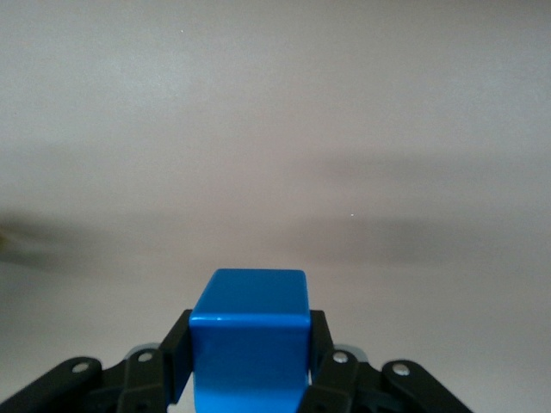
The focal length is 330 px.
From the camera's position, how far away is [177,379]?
0.123 metres

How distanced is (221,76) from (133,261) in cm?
26.8

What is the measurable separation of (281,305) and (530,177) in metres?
0.403

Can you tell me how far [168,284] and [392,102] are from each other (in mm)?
369

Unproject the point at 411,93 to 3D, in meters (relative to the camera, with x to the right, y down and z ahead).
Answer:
(0.153, -0.131, 0.378)

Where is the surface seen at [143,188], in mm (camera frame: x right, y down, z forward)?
(-170, -24, 420)

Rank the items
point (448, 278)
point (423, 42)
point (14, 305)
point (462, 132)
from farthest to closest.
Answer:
point (14, 305)
point (448, 278)
point (462, 132)
point (423, 42)

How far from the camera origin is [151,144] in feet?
1.327

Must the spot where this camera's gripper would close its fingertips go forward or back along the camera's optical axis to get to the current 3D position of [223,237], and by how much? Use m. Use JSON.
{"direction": "forward", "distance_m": 0.271}

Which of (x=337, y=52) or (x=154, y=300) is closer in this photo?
(x=337, y=52)

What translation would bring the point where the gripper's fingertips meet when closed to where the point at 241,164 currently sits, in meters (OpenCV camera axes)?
(-0.033, -0.112, 0.244)

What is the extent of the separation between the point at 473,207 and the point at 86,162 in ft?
1.592

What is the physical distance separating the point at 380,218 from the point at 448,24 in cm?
22.8

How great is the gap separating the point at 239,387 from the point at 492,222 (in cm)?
40.0

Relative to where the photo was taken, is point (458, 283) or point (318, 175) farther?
point (458, 283)

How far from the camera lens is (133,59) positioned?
0.379 m

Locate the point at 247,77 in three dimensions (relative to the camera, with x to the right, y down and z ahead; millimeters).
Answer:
(-35, -150, 380)

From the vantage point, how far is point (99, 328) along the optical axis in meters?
0.479

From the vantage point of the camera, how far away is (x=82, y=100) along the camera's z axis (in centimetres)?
39.4

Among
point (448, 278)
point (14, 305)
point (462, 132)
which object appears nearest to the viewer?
point (462, 132)

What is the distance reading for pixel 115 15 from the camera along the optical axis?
36.7 centimetres

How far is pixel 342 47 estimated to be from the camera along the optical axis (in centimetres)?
36.8

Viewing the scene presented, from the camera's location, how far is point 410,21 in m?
0.358

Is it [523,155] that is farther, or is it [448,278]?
[448,278]

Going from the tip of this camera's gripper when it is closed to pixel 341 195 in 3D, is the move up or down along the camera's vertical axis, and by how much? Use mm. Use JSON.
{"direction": "up", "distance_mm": 75}

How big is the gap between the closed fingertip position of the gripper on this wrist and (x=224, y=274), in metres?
0.032

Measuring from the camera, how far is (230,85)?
1.258 ft
